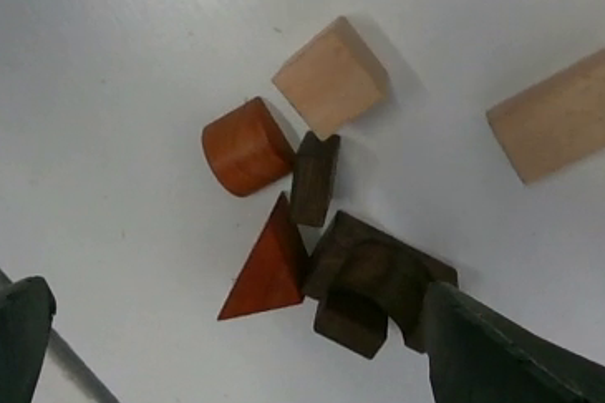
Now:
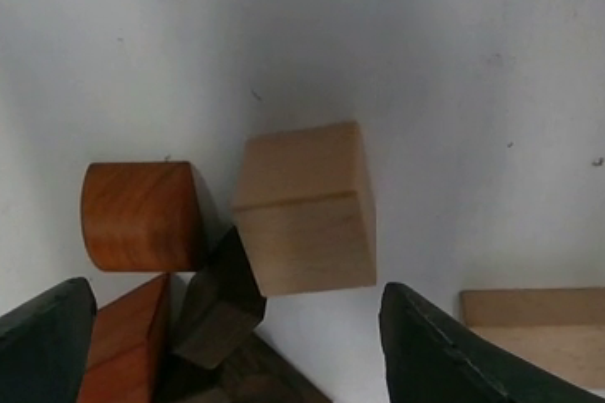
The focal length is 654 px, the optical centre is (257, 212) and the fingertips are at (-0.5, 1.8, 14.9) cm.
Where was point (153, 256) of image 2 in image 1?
[259, 165]
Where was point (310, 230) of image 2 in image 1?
[326, 73]
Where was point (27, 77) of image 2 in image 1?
[149, 87]
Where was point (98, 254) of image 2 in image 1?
[227, 180]
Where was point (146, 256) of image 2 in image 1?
[255, 167]
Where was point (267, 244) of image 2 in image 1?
[304, 94]
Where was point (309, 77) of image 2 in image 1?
[300, 2]
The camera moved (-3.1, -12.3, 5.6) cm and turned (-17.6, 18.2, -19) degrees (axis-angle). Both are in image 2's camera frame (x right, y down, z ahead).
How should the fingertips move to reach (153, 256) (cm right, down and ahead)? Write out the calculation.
Match in image 1: (259, 165)
Lens distortion: small
With the camera's turn undone = (259, 165) rotated by (17.6, -18.2, 19) degrees = (93, -88)
Parallax in y = -88 − 256 = -344 px
Pixels from centre = -88 − 212 = -300 px
Depth = (focal length × move down − pixels from centre × move ahead) / parallax = (654 × (-12.3) − (-300) × 5.6) / (-344) = (-8044.2 − (-1680)) / (-344) = -6364.2 / (-344) = 18.5 cm
Right of the camera = (x − centre x) × depth / focal length = (153 − 257) × 18.5 / 654 = -2.9 cm
Down from the camera = (y − centre y) × depth / focal length = (256 − 212) × 18.5 / 654 = 1.2 cm
From the fingertips = (right, down, depth) − fingertips = (-2.9, 1.2, 18.5) − (-0.5, 1.8, 14.9) = (-2.4, -0.6, 3.6) cm
Is that point where the fingertips would close? no
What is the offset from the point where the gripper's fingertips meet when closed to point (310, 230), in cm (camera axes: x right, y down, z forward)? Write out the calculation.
Match in image 1: (326, 73)
Lens distortion: small
With the camera's turn undone = (326, 73) rotated by (17.6, -18.2, 19) degrees = (198, -160)
Parallax in y = -160 − 230 = -390 px
Pixels from centre = -160 − 212 = -372 px
Depth = (focal length × move down − pixels from centre × move ahead) / parallax = (654 × (-12.3) − (-372) × 5.6) / (-390) = (-8044.2 − (-2083.2)) / (-390) = -5961 / (-390) = 15.3 cm
Right of the camera = (x − centre x) × depth / focal length = (310 − 257) × 15.3 / 654 = 1.2 cm
Down from the camera = (y − centre y) × depth / focal length = (230 − 212) × 15.3 / 654 = 0.4 cm
From the fingertips = (right, down, depth) − fingertips = (1.2, 0.4, 15.3) − (-0.5, 1.8, 14.9) = (1.7, -1.4, 0.4) cm
Is that point where the fingertips would close? maybe
